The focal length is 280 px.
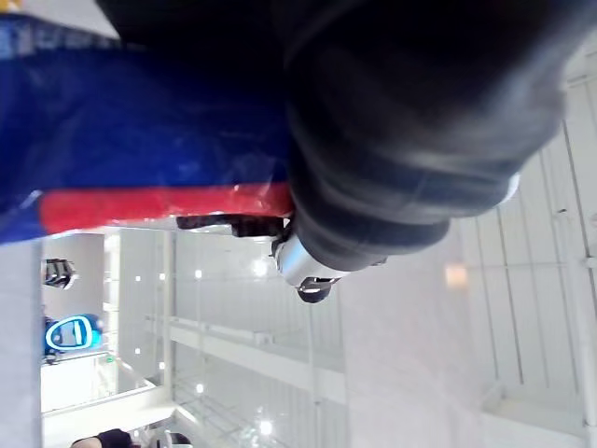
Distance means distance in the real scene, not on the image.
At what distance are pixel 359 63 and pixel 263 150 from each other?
0.136ft

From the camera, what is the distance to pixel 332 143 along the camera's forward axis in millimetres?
67

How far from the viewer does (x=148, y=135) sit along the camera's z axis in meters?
0.082

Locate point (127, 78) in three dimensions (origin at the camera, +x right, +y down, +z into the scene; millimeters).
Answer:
(-48, -42, 75)

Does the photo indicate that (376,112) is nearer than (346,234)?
Yes

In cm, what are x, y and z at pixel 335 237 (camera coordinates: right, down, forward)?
(0.9, 0.1, 8.6)

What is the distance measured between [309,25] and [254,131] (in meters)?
0.035

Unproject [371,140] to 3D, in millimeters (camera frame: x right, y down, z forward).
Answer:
(14, -20, 61)

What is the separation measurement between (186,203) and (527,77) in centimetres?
8.5

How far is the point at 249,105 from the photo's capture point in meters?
0.083

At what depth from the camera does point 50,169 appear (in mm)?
74

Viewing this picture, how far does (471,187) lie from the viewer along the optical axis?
0.218 ft

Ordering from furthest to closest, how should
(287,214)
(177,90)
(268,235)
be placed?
1. (268,235)
2. (287,214)
3. (177,90)

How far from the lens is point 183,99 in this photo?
0.258ft

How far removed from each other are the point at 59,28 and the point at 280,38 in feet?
0.184

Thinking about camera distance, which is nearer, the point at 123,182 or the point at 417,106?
the point at 417,106

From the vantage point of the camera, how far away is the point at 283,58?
7.5 centimetres

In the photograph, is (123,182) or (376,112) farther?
(123,182)

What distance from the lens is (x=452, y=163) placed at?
0.199 ft

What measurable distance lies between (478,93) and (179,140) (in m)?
0.075

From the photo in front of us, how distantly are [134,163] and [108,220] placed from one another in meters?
0.019

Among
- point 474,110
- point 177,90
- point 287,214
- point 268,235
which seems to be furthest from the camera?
point 268,235

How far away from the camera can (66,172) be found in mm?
76
